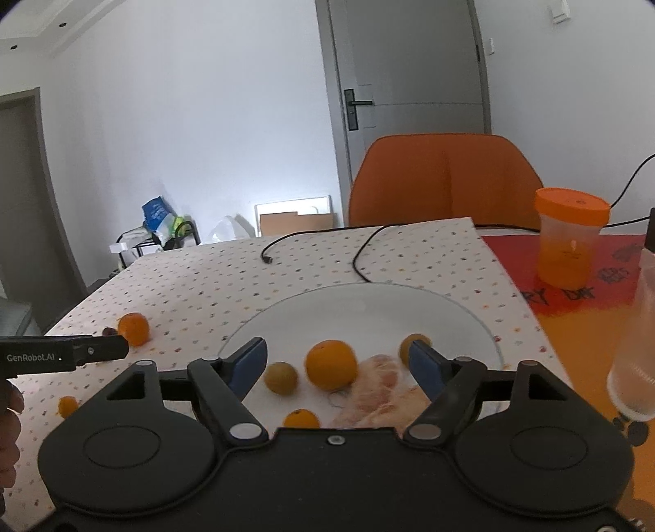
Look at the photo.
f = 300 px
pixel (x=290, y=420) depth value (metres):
0.175
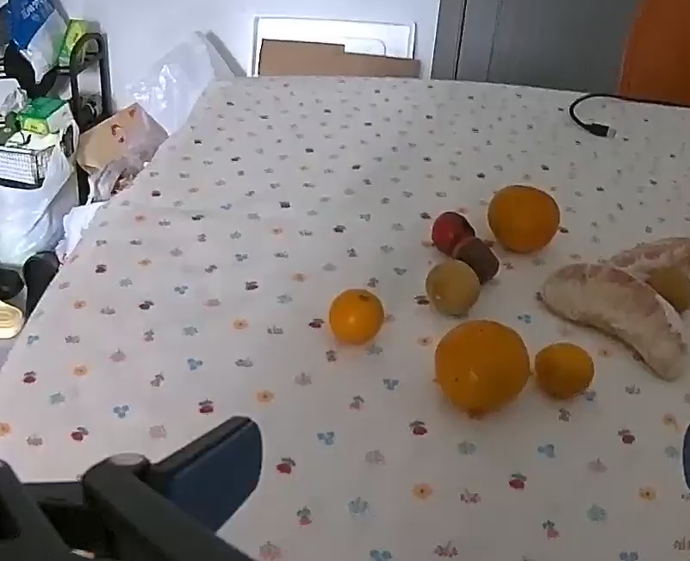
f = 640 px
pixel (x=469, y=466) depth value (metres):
0.240
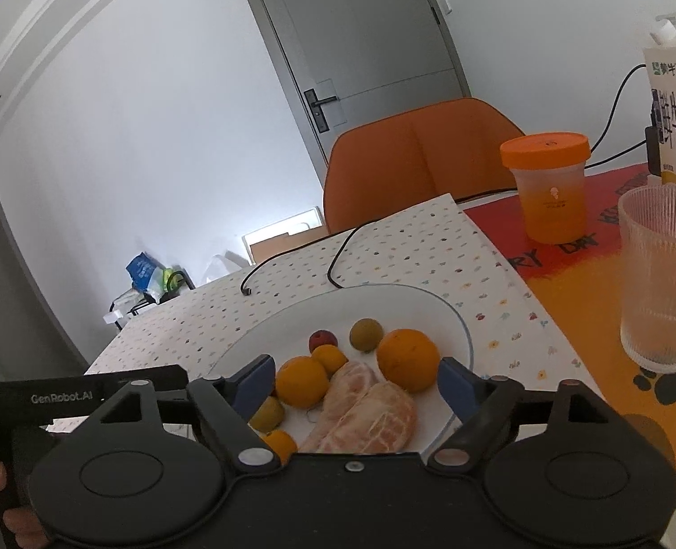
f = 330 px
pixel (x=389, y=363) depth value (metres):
0.200
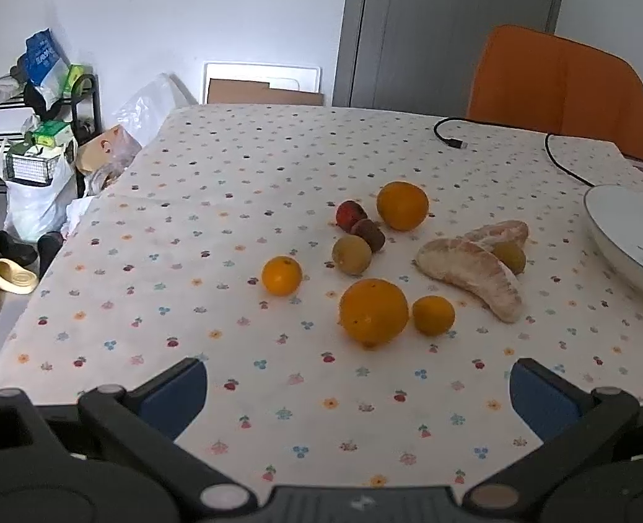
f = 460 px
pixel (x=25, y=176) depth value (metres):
1.420
